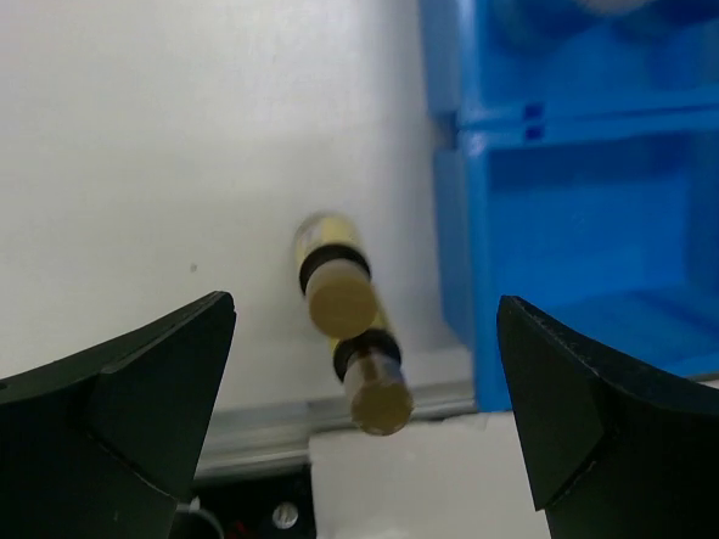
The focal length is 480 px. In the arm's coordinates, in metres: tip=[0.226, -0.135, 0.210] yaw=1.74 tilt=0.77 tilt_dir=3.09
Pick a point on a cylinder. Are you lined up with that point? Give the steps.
Cylinder: at (333, 270)
Going straight down, the gripper lands at: (341, 272)
Gap right in the image ~ -0.002 m
Gap up in the image ~ -0.001 m
Image right, in the arm's axes = (cos(yaw), sin(yaw)) = (cos(1.74), sin(1.74)) = (-0.168, 0.986)
Image up, in the arm's axes = (-sin(yaw), cos(yaw)) = (-0.986, -0.168)
Move = gap right * image right + gap up * image up = -0.002 * (-0.168, 0.986) + (-0.001) * (-0.986, -0.168) = (0.001, -0.002) m
Goal = tip + move = (0.226, -0.135) + (0.001, -0.002) = (0.227, -0.137) m
Length of the move = sqrt(0.001**2 + (-0.002)**2) = 0.002 m
Lined up (within 0.02 m)? 0.002 < 0.02, so yes
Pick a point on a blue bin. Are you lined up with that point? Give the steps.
Blue bin: at (621, 223)
Going straight down, the gripper lands at: (341, 272)
Gap right in the image ~ 0.237 m
Gap up in the image ~ 0.007 m
Image right, in the arm's axes = (cos(yaw), sin(yaw)) = (cos(1.74), sin(1.74)) = (-0.168, 0.986)
Image up, in the arm's axes = (-sin(yaw), cos(yaw)) = (-0.986, -0.168)
Move = gap right * image right + gap up * image up = 0.237 * (-0.168, 0.986) + 0.007 * (-0.986, -0.168) = (-0.047, 0.233) m
Goal = tip + move = (0.226, -0.135) + (-0.047, 0.233) = (0.179, 0.098) m
Length of the move = sqrt((-0.047)**2 + 0.233**2) = 0.238 m
Lined up (within 0.02 m)? 0.238 >= 0.02, so no
